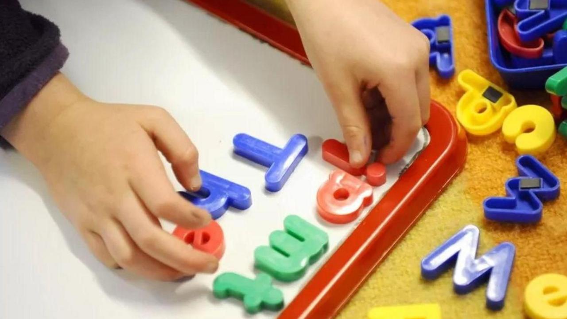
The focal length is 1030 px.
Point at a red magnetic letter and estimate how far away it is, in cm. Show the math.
Pixel: (342, 197)
Endpoints: (318, 211), (367, 184)
Apparent span = √((367 − 318)² + (211 − 184)²) = 56 px
True span ≈ 2.6 cm
Distance = focal length × true span / apparent span = 1030 × 2.6 / 56 = 47.8 cm
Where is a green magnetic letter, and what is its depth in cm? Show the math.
Pixel: (291, 250)
Endpoints: (261, 269), (320, 230)
Apparent span = √((320 − 261)² + (269 − 230)²) = 71 px
True span ≈ 3.2 cm
Distance = focal length × true span / apparent span = 1030 × 3.2 / 71 = 46.4 cm
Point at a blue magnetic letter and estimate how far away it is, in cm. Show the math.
Pixel: (472, 265)
Endpoints: (431, 252), (508, 277)
Apparent span = √((508 − 431)² + (277 − 252)²) = 81 px
True span ≈ 3.5 cm
Distance = focal length × true span / apparent span = 1030 × 3.5 / 81 = 44.5 cm
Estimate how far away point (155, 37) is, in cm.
56.7
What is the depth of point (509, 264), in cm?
44.4
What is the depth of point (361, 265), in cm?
45.5
